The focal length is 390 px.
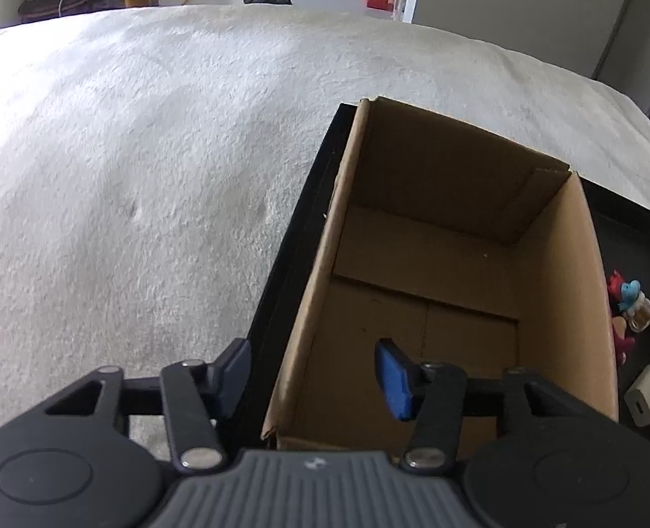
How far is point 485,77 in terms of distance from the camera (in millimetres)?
501

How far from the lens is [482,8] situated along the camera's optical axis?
48.22 inches

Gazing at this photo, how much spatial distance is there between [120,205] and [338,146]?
0.631 feet

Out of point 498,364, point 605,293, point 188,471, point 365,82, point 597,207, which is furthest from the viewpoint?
point 365,82

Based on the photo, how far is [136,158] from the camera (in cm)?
32.1

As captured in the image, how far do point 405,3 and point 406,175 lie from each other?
66.74 inches

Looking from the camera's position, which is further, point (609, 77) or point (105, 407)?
point (609, 77)

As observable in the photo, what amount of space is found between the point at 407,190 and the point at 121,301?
0.22 metres

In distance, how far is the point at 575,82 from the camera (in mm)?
544

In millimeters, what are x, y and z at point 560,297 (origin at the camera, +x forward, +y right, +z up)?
(203, 146, -22)

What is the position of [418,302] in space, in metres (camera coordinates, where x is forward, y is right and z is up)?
(0.249, 0.062, -0.026)

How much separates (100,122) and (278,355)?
34.1 cm

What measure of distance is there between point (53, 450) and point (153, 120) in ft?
1.26

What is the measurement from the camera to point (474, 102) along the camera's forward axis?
1.473 ft

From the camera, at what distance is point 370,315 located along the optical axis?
240 mm

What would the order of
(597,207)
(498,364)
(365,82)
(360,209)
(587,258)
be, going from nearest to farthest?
(587,258) → (498,364) → (360,209) → (597,207) → (365,82)

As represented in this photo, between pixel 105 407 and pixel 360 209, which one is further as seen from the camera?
pixel 360 209

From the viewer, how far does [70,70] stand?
438 millimetres

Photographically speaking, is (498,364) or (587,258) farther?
(498,364)

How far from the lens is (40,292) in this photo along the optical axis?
9.33 inches

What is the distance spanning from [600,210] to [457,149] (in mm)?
233

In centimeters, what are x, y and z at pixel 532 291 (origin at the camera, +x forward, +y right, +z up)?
(24.0, 14.6, -2.0)

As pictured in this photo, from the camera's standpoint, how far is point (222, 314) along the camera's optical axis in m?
0.24
